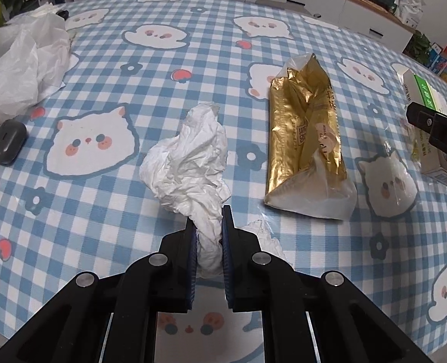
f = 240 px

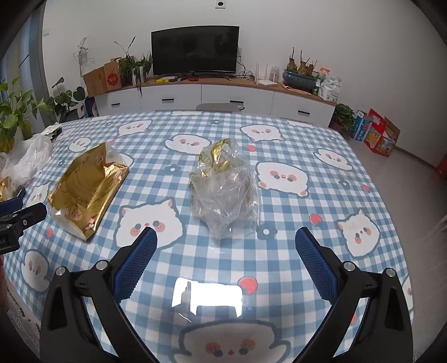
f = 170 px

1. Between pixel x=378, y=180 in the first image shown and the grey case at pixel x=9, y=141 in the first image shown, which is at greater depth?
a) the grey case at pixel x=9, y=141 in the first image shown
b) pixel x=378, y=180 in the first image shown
b
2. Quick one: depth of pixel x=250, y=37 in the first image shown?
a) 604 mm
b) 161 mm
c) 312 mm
c
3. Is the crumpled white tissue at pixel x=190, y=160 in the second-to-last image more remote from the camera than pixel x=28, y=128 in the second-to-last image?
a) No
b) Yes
a
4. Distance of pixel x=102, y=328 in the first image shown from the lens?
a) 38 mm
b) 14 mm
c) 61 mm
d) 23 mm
c
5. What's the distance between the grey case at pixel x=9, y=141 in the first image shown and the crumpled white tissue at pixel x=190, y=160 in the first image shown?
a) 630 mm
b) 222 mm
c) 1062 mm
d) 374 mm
b
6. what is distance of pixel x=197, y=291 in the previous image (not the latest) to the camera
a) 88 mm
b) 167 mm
b
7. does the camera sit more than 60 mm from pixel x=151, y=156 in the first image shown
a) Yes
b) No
a
